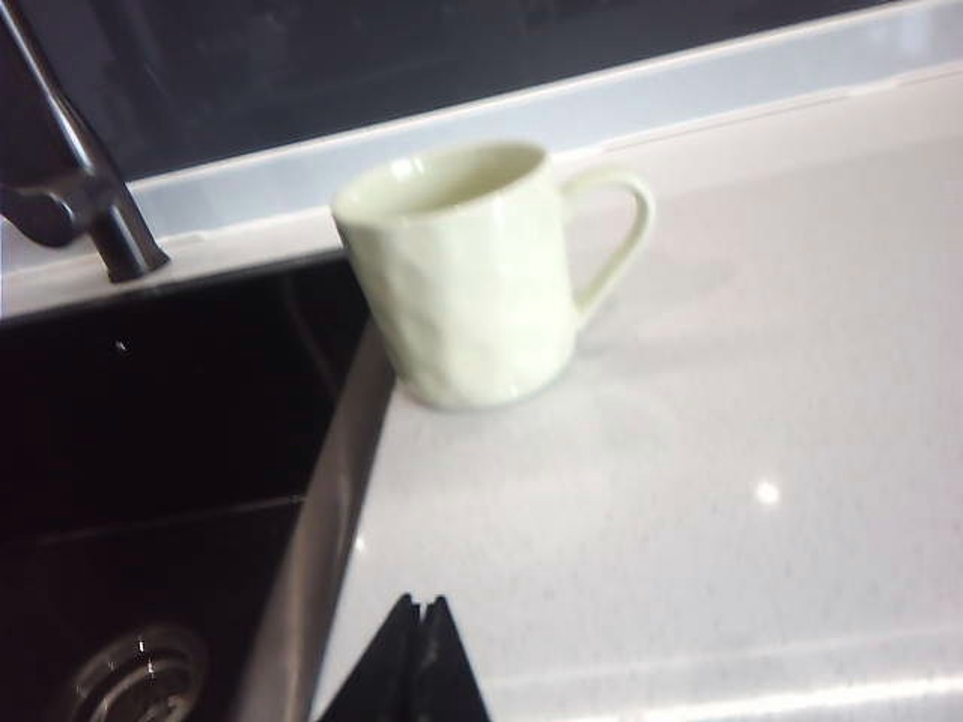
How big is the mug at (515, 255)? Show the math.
Actual size ≈ 12.3 cm
Opposite edges: (371, 313), (652, 201)
Size in the image = √((652 - 371)² + (313 - 201)²) = 302 px
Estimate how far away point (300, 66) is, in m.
0.554
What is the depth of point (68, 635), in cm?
51.8
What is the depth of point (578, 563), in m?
0.212
